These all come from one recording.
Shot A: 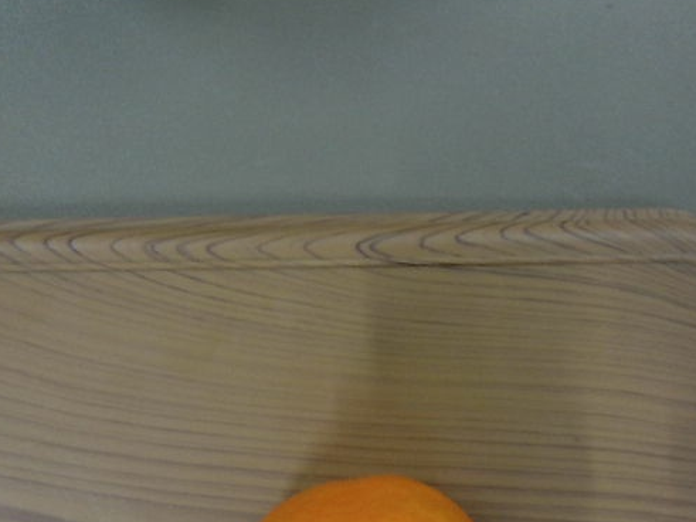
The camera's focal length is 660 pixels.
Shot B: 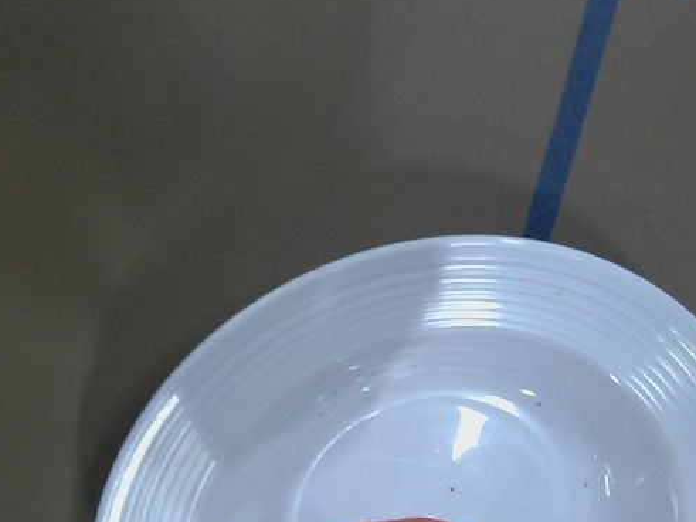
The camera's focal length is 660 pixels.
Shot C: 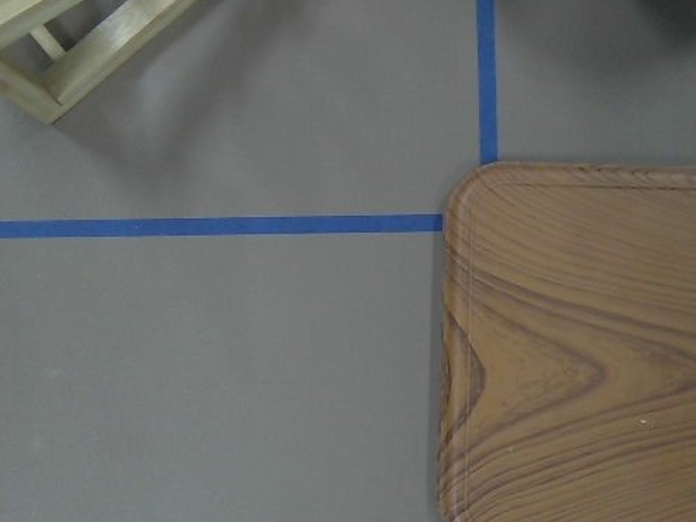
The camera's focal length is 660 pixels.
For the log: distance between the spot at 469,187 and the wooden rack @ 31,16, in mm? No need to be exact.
230 mm
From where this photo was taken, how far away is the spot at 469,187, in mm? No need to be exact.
364 mm
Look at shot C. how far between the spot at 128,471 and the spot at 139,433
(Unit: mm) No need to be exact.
22 mm
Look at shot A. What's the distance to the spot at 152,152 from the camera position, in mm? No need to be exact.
200 mm
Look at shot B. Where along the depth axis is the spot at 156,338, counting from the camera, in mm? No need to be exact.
218 mm
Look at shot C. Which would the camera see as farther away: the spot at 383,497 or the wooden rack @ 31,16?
the spot at 383,497
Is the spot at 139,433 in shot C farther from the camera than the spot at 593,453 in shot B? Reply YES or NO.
YES
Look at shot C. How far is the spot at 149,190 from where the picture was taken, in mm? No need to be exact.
382 mm
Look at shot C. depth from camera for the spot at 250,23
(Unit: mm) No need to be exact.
388 mm
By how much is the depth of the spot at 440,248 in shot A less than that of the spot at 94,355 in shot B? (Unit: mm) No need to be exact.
33 mm
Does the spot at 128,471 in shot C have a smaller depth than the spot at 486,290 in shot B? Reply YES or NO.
NO
